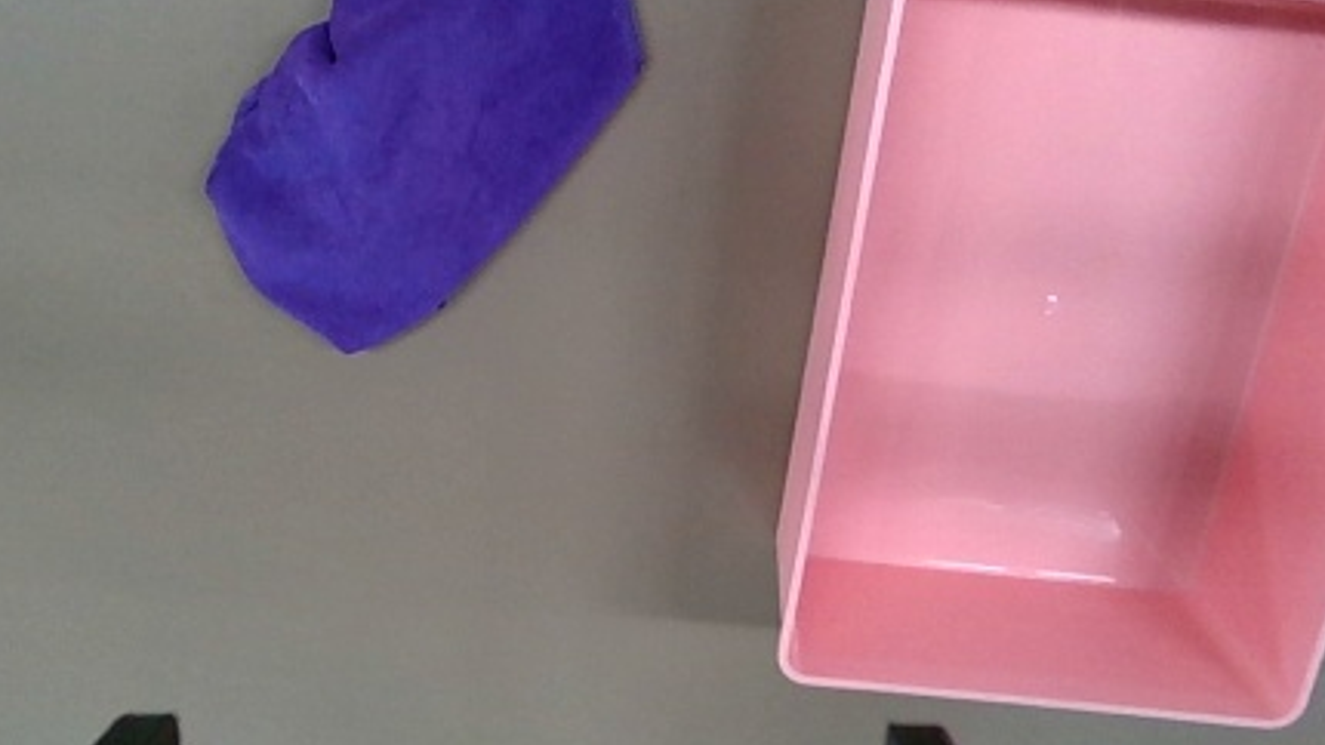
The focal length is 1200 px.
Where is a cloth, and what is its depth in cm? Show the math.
Position in the image: (432, 78)
Opposite edges: (304, 31), (577, 159)
Apparent size = √((577 - 304)² + (159 - 31)²) = 302 px
Physical size ≈ 13.5 cm
Distance from the camera = focal length · physical size / apparent size = 1200 · 13.5 / 302 = 53.6 cm
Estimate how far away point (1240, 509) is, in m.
0.583
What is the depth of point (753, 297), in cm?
57.4
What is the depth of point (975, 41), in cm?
53.5
